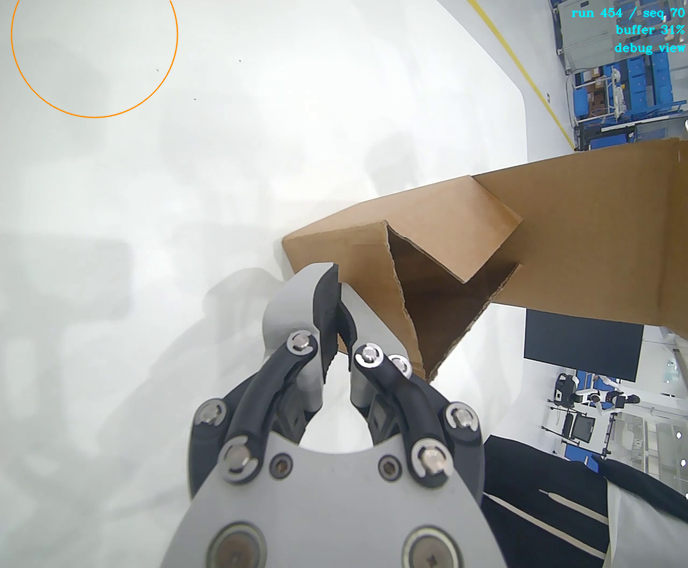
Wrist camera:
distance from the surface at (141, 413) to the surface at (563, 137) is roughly 19.6 feet
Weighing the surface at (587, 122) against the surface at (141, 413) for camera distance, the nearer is the surface at (141, 413).
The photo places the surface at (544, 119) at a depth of 10.3 feet.
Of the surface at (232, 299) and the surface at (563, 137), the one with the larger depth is the surface at (563, 137).
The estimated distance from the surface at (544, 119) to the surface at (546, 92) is 1.4 feet.
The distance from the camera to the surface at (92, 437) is 0.3 feet.
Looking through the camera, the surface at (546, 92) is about 10.4 feet away.
